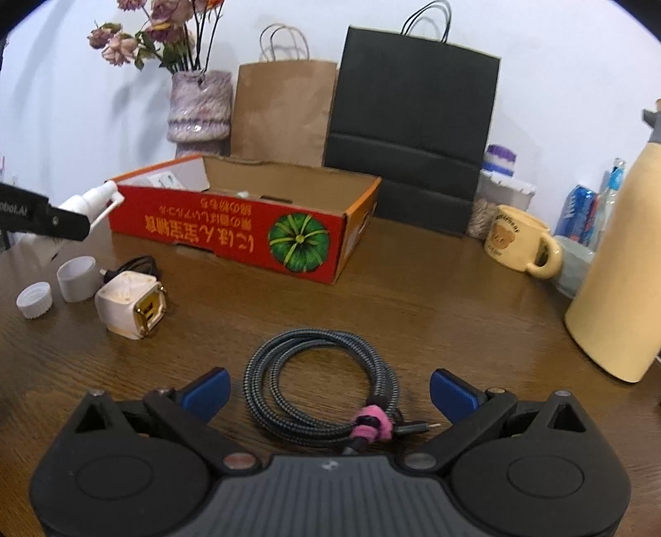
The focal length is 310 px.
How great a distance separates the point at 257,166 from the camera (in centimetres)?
48.3

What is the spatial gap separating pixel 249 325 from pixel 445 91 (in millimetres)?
447

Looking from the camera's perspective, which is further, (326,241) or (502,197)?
(502,197)

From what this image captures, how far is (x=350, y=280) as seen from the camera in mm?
311

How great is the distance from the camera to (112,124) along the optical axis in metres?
0.611

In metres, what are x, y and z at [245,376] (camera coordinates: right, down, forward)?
(-0.052, 0.047, 0.175)

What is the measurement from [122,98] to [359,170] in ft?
2.367

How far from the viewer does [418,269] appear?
357 millimetres

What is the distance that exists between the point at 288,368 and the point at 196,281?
0.450 ft

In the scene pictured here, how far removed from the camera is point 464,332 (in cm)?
26.2

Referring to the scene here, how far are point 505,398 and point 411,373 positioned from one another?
13.3cm

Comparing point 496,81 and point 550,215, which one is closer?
point 496,81

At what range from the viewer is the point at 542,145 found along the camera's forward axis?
1.518ft

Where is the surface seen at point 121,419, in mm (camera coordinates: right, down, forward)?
(-56, 32, 63)

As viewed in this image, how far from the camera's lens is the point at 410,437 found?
165mm

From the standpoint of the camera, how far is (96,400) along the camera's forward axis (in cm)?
6.8

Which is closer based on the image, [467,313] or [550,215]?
[467,313]

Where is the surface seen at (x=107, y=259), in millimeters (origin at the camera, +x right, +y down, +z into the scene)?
(-260, -45, 284)

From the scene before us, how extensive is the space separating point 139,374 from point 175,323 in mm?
57

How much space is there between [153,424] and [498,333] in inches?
11.36

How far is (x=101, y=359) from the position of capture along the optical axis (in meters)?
0.172

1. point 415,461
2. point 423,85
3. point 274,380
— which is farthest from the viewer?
point 423,85

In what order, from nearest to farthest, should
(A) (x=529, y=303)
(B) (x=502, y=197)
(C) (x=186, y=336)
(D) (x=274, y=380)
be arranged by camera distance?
(D) (x=274, y=380) < (C) (x=186, y=336) < (A) (x=529, y=303) < (B) (x=502, y=197)
